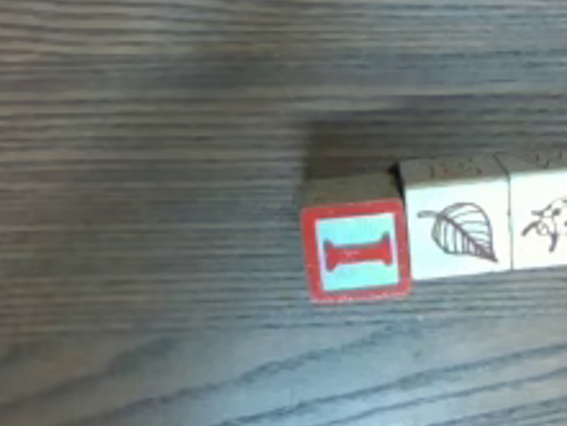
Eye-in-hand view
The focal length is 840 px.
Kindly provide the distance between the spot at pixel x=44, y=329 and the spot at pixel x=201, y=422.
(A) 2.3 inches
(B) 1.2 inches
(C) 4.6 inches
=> A
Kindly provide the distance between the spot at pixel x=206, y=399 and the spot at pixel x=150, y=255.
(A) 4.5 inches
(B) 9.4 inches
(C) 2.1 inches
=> C
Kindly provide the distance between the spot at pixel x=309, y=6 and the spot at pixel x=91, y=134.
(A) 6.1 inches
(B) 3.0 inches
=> B
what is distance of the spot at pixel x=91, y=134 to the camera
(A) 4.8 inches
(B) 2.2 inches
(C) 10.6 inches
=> C
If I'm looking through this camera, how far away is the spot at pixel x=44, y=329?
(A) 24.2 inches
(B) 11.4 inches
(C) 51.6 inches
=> B
